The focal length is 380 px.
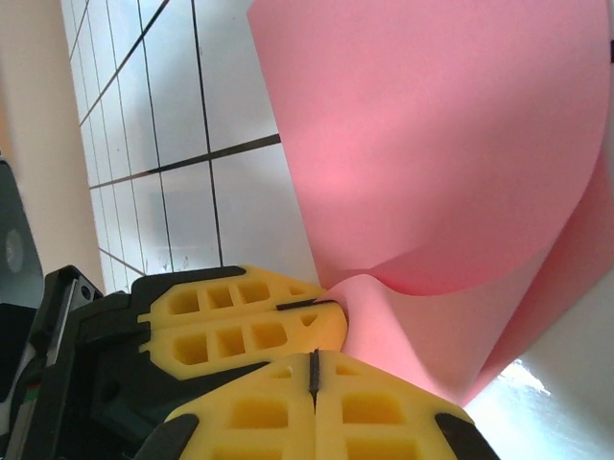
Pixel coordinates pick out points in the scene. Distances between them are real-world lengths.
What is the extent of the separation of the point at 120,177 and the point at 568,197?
433mm

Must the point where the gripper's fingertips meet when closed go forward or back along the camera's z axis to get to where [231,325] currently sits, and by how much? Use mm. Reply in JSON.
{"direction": "forward", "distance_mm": 26}

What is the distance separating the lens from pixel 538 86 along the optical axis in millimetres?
78

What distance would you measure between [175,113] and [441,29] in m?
0.201

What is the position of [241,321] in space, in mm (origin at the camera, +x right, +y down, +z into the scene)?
(-21, 28, 121)

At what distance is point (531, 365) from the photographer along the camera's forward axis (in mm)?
87

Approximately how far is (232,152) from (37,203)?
0.579 m

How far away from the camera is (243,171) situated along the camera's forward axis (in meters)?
0.186

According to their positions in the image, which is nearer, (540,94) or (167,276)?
(540,94)

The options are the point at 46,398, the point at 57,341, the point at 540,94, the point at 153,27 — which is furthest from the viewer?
the point at 153,27

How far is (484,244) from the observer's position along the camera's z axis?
0.092 m

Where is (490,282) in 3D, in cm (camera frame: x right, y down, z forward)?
(4.5, 1.2, 9.2)

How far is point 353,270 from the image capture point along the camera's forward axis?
131mm

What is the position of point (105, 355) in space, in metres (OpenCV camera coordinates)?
(-0.062, 0.037, 0.115)

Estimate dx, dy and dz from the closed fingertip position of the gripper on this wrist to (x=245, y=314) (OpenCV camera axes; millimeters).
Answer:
(-22, -8, 31)

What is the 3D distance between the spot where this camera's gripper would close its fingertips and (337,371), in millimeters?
15

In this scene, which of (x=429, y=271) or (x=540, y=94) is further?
(x=429, y=271)

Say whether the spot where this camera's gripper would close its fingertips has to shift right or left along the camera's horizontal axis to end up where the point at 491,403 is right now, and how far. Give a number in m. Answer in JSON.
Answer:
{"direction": "right", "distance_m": 0.046}

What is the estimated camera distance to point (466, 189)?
94 mm

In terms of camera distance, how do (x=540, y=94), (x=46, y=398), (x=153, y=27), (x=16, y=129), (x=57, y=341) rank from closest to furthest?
(x=540, y=94) < (x=46, y=398) < (x=57, y=341) < (x=153, y=27) < (x=16, y=129)

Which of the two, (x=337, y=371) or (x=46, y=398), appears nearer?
(x=337, y=371)

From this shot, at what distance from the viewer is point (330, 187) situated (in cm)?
13.5

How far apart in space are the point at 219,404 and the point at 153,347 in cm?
5.5

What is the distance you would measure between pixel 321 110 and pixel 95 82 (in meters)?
0.437

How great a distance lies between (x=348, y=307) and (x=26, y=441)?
9.8 cm

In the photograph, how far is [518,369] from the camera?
90 millimetres

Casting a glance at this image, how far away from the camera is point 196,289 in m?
0.131
